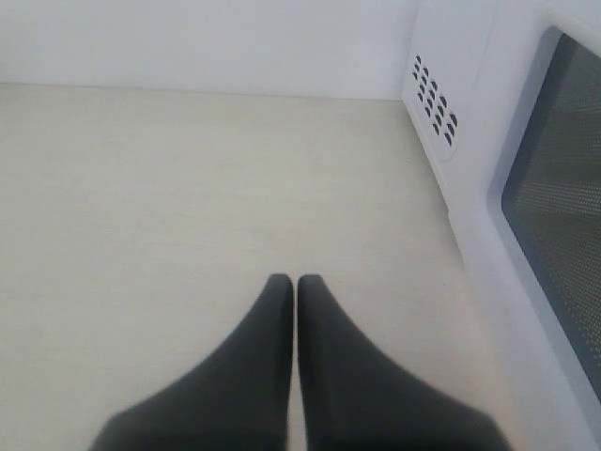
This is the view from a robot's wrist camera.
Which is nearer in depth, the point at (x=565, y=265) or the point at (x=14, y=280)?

the point at (x=565, y=265)

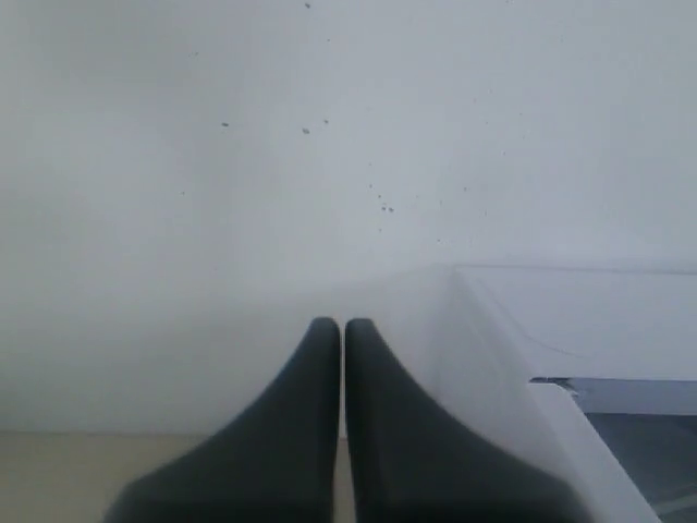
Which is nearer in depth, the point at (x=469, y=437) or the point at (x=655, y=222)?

the point at (x=469, y=437)

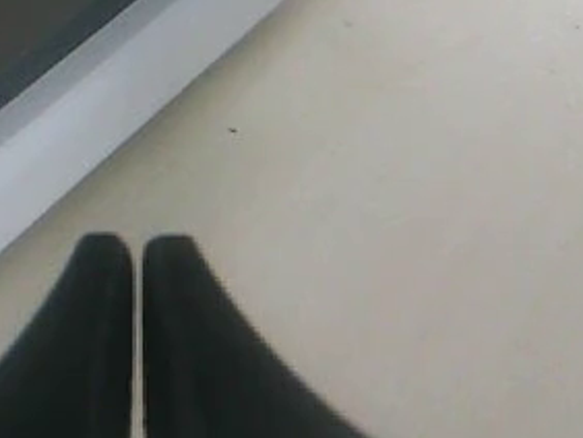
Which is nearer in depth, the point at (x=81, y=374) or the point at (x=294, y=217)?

the point at (x=81, y=374)

